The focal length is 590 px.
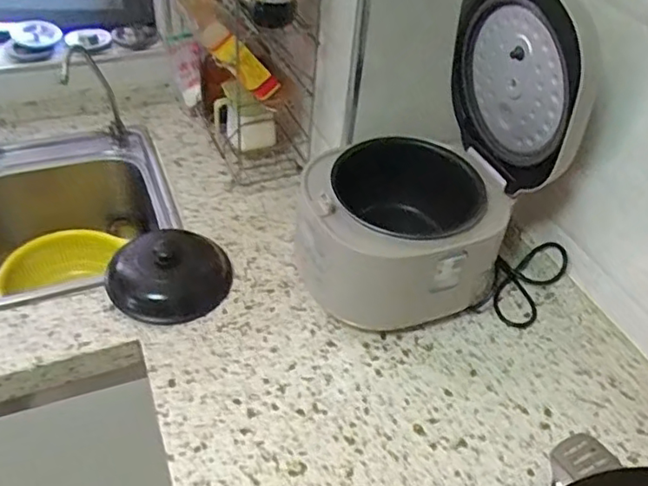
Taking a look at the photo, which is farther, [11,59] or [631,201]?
[11,59]

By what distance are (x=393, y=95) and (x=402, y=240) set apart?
0.277 m

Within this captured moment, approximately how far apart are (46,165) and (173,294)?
1.342ft

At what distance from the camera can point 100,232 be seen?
105.9cm

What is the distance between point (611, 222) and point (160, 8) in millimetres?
779

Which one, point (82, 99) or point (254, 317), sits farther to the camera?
point (82, 99)

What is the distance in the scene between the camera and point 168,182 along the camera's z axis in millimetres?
991

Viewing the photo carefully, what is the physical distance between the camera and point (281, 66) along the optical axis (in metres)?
0.915

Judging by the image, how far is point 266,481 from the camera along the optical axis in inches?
25.58

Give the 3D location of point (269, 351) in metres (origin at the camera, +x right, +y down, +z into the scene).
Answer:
(-0.071, 0.141, 0.772)

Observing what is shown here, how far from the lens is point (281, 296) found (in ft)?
2.750

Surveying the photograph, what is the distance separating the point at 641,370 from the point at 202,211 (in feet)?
2.222

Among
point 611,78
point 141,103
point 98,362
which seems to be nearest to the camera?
point 611,78

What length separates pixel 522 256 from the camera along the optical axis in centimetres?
91.2

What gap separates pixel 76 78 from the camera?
1.067 meters

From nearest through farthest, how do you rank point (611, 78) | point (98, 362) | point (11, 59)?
point (611, 78), point (98, 362), point (11, 59)

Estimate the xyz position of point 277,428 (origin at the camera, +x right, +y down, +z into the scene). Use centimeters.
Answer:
(-5.4, 21.7, 69.3)

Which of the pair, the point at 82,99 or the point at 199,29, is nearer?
the point at 199,29

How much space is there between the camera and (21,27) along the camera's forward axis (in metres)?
1.112

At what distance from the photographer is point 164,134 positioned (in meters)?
1.135

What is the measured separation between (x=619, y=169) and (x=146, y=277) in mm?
642

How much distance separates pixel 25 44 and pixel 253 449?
0.832 metres

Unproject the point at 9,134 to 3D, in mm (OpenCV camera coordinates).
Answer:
(-559, -193, 1055)
